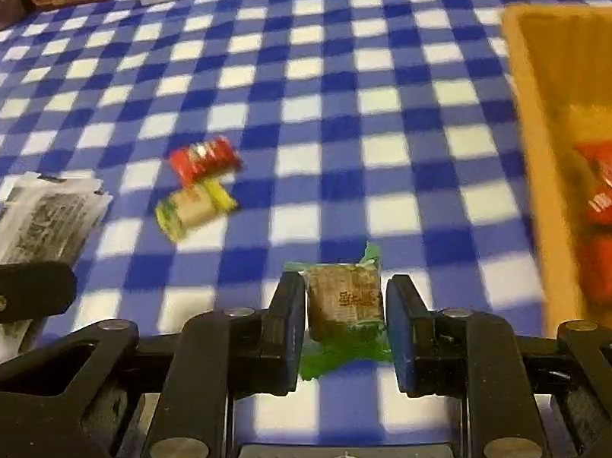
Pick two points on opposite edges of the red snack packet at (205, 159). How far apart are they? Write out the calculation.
Physical span: about 4.0 cm
Opposite edges: (175, 170), (234, 149)
Span in the image = sqrt((234 - 175)^2 + (170 - 149)^2) = 63 px
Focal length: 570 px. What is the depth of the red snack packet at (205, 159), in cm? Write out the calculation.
Depth = focal length * physical span / span in the image = 570 * 4.0 / 63 = 36.2 cm
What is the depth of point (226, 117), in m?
0.41
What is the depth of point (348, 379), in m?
0.24
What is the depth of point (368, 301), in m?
0.14
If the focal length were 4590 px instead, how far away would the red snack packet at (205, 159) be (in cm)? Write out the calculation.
Depth = focal length * physical span / span in the image = 4590 * 4.0 / 63 = 291.4 cm
